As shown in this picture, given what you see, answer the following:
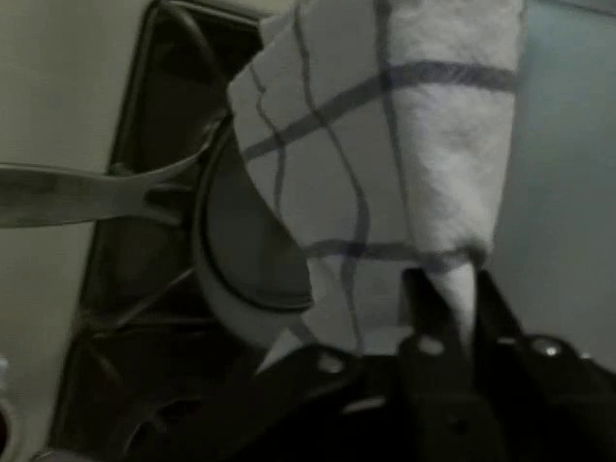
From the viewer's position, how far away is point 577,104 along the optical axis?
0.563m

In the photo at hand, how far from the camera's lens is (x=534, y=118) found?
1.965ft

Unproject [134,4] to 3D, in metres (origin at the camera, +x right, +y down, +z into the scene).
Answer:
(-0.099, -0.129, 0.410)

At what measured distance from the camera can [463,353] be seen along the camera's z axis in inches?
4.96

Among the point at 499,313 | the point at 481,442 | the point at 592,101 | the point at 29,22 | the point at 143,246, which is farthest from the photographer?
the point at 592,101

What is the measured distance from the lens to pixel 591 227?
546 millimetres

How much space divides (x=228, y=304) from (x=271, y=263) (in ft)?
0.172

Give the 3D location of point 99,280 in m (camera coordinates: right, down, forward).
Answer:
(-0.138, 0.032, 0.471)

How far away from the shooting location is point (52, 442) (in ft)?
1.626

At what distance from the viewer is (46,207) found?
32.1 centimetres

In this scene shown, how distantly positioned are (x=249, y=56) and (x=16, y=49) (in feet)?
0.460

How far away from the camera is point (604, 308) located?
1.749 ft

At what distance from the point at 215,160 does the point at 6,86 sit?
0.121 metres

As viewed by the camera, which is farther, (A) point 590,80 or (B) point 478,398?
(A) point 590,80

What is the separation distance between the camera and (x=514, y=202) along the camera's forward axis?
2.014 ft

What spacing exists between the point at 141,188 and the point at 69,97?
9.5cm

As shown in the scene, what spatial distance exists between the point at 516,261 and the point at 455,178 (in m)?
0.478

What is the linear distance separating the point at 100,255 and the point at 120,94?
0.105m

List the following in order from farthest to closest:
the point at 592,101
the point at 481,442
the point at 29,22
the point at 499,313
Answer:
the point at 592,101 > the point at 29,22 > the point at 499,313 > the point at 481,442

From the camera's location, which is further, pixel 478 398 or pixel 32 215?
pixel 32 215

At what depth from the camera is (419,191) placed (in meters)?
0.155

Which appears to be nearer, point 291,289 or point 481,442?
point 481,442

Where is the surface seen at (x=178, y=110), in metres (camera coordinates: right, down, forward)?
(-0.082, -0.076, 0.453)
